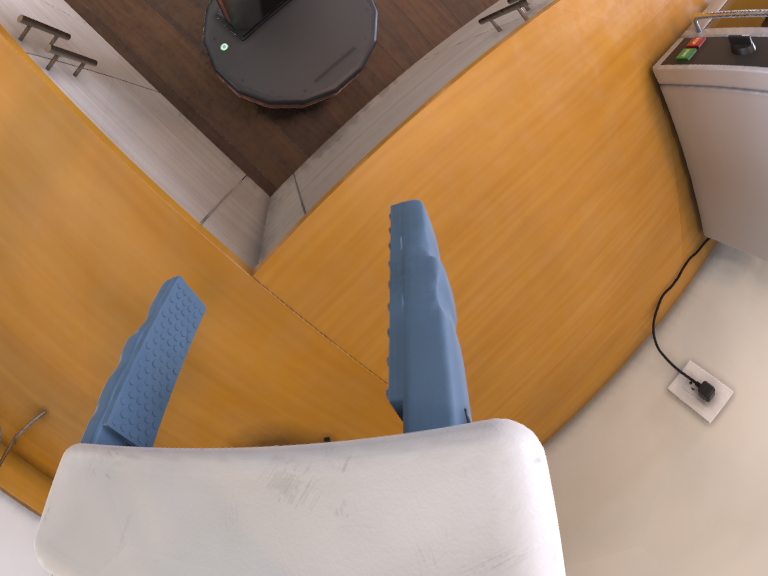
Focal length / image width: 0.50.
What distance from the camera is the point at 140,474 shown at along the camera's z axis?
0.06 metres

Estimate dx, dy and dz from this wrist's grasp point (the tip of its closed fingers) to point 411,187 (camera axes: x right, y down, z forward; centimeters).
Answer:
(2.8, -9.8, 30.4)

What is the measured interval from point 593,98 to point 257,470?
598 millimetres

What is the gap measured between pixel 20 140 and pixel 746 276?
4.162 ft

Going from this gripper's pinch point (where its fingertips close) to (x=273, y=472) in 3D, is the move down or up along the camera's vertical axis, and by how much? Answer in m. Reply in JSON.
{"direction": "down", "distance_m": 0.051}

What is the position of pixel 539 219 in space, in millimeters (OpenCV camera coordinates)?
(220, -97, 502)

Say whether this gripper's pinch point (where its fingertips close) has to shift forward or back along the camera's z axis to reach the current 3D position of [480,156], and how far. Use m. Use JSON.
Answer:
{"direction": "forward", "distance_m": 0.310}

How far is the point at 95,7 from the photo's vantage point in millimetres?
791

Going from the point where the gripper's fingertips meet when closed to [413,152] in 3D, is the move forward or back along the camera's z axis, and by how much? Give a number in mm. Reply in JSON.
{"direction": "forward", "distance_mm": 288}

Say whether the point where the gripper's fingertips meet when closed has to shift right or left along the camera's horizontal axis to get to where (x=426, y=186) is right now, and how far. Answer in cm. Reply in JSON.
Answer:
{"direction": "right", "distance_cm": 4.6}

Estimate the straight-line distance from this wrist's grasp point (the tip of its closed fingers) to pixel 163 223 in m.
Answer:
0.36

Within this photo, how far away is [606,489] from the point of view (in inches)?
21.93

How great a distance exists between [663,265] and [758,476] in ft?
1.48

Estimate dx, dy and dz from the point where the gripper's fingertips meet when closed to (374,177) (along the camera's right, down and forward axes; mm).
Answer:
(-16, -106, 288)

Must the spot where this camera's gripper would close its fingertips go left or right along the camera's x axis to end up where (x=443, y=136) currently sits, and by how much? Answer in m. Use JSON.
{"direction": "right", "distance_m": 0.066}

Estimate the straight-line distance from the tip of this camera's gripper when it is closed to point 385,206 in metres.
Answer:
0.31

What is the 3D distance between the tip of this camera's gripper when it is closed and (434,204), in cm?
33.4

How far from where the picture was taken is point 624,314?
63.4 centimetres

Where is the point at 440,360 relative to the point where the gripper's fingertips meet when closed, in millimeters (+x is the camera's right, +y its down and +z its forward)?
(6, 35, -60)

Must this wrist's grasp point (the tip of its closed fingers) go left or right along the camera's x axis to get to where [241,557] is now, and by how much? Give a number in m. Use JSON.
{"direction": "left", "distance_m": 0.027}
